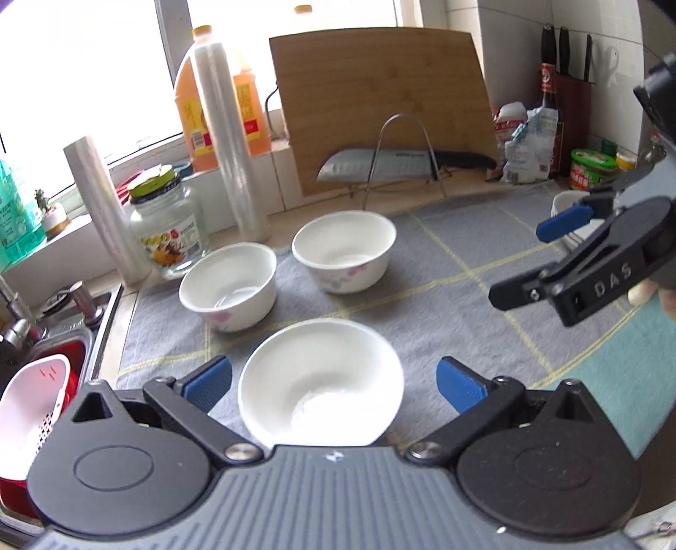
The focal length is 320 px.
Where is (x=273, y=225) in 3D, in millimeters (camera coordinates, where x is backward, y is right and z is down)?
(-498, -98, -94)

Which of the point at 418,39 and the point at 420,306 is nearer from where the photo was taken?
the point at 420,306

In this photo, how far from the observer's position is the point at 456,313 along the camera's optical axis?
29.6 centimetres

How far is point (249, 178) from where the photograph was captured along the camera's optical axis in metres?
0.408

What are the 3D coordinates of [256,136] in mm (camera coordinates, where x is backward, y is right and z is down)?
(-452, -123, -235)

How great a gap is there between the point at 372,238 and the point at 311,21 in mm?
379

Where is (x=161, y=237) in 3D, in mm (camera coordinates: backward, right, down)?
(-371, -229, -62)

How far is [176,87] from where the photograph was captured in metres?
0.378

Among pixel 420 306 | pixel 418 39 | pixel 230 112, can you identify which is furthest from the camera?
pixel 418 39

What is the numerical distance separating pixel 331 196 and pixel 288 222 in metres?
0.097

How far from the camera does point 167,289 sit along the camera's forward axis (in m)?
0.399

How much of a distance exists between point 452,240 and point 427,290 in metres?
0.105

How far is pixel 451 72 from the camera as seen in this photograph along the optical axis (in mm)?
408

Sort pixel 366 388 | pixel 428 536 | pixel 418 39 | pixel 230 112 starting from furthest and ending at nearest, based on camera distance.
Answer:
pixel 418 39 → pixel 230 112 → pixel 366 388 → pixel 428 536

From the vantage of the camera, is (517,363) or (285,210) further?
(285,210)

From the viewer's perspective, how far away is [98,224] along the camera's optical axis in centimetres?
36.2

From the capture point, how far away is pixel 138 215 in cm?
36.6

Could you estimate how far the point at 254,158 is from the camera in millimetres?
462

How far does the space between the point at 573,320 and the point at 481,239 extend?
0.953 ft

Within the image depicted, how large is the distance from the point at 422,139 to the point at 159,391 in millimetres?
470

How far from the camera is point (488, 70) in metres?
0.462

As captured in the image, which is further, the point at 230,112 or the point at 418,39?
the point at 418,39
